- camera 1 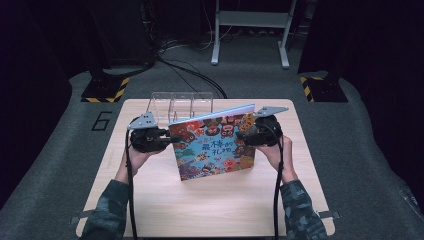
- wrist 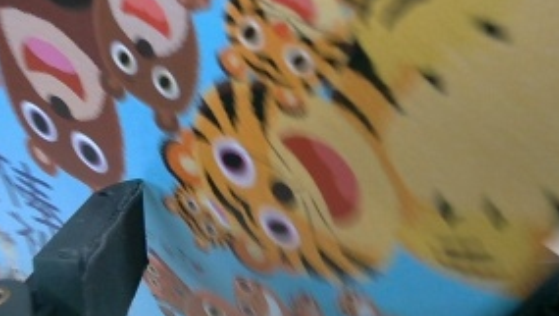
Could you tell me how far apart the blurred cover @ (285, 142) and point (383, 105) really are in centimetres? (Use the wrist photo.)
3.2 cm.
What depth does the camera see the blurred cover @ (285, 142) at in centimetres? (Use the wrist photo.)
9.1 cm.
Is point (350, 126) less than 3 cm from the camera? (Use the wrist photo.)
No.
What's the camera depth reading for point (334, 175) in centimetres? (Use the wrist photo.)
8.3 cm.
